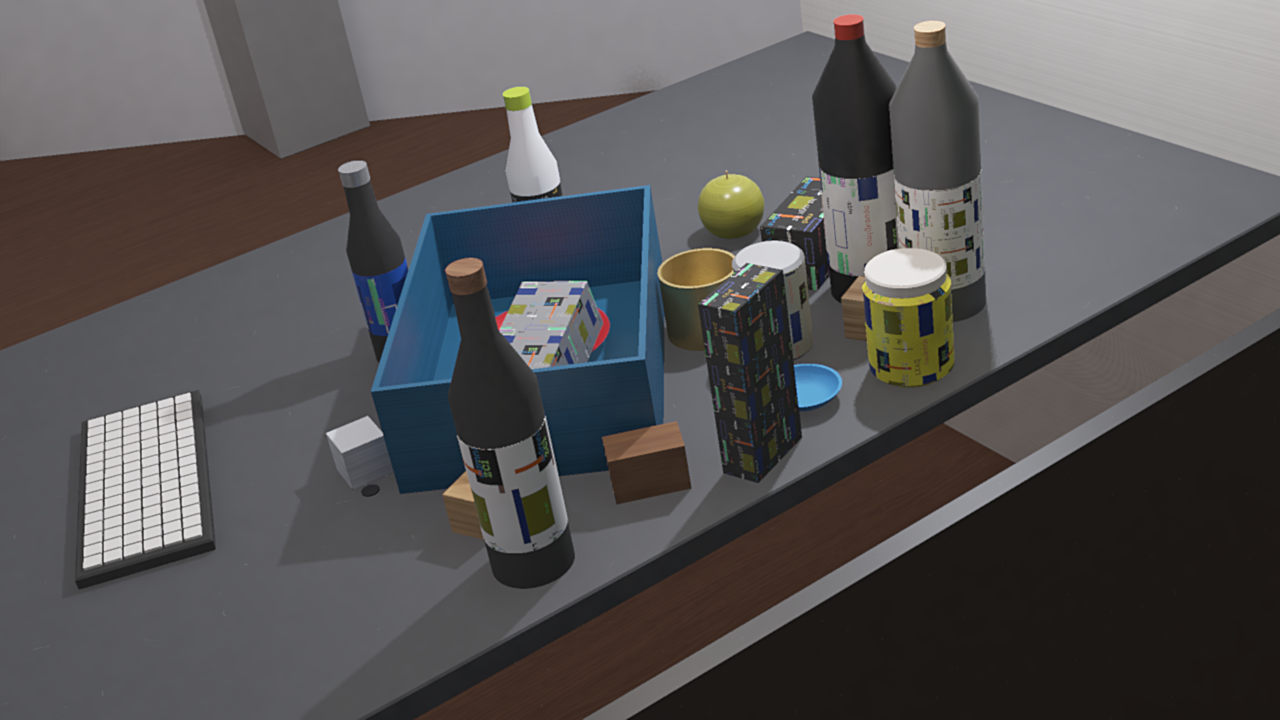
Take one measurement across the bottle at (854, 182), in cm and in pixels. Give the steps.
Real size ≈ 28.2 cm
Opposite edges: (853, 14), (856, 278)
Size in pixels = √((856 − 853)² + (278 − 14)²) = 264 px
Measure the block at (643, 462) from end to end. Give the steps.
Real size ≈ 7.2 cm
Opposite edges: (609, 470), (685, 454)
Size in pixels = √((685 − 609)² + (470 − 454)²) = 78 px
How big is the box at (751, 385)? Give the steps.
Real size ≈ 19.9 cm
Opposite edges: (738, 269), (762, 478)
Size in pixels = √((762 − 738)² + (478 − 269)²) = 210 px
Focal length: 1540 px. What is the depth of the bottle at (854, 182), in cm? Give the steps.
Distance from the camera = focal length × real size ÷ size in pixels = 1540 × 28.2 ÷ 264 = 164.5 cm
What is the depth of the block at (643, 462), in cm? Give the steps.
Distance from the camera = focal length × real size ÷ size in pixels = 1540 × 7.2 ÷ 78 = 142.2 cm
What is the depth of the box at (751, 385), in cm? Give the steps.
Distance from the camera = focal length × real size ÷ size in pixels = 1540 × 19.9 ÷ 210 = 145.9 cm
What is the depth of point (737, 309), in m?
1.338
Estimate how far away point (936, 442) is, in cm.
252.0
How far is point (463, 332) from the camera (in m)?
1.245
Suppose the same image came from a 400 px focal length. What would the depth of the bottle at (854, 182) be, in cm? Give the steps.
Distance from the camera = focal length × real size ÷ size in pixels = 400 × 28.2 ÷ 264 = 42.7 cm
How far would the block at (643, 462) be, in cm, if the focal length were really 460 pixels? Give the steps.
Distance from the camera = focal length × real size ÷ size in pixels = 460 × 7.2 ÷ 78 = 42.5 cm
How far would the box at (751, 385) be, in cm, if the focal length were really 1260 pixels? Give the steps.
Distance from the camera = focal length × real size ÷ size in pixels = 1260 × 19.9 ÷ 210 = 119.4 cm
